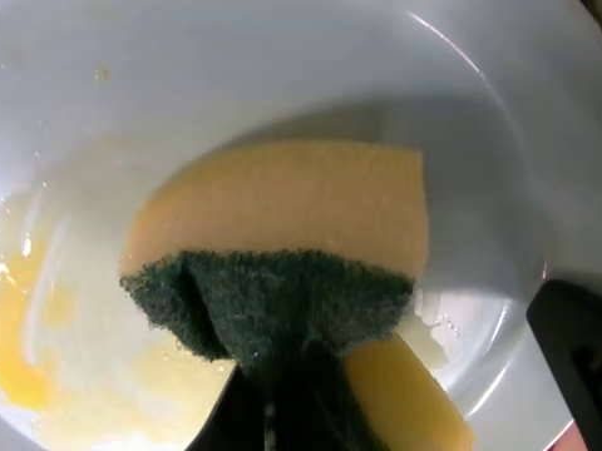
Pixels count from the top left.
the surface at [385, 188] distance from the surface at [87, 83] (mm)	67
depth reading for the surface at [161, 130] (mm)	86
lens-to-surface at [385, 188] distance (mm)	93
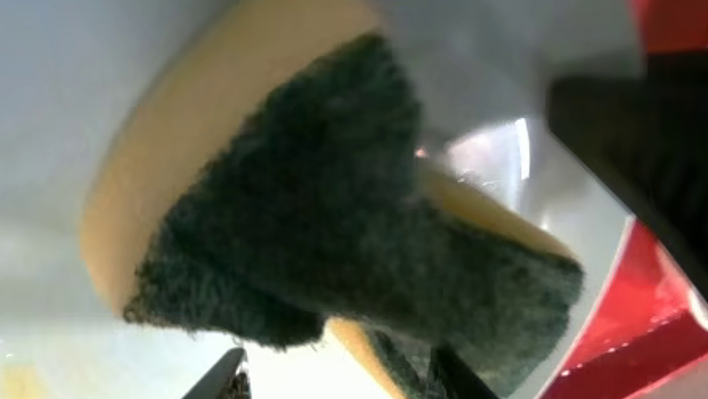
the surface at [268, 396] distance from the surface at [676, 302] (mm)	174
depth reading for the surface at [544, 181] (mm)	136
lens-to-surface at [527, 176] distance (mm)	133
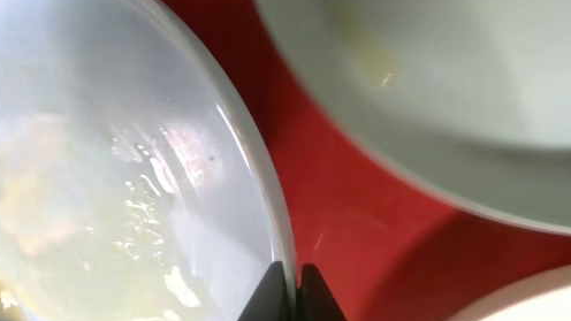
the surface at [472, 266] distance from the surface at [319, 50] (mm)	90
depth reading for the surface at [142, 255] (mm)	116
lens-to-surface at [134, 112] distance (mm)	104
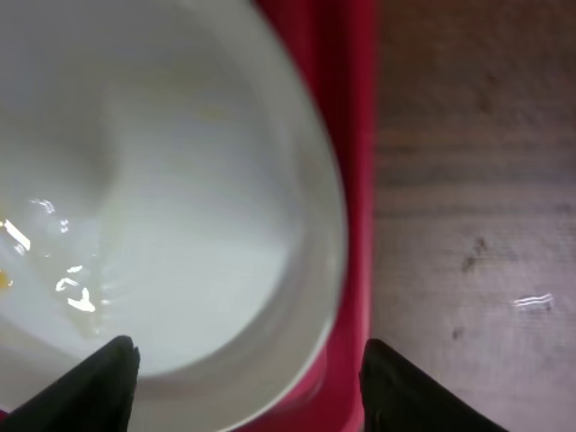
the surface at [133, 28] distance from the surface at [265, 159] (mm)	55
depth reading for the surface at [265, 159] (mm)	121
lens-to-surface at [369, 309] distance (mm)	140
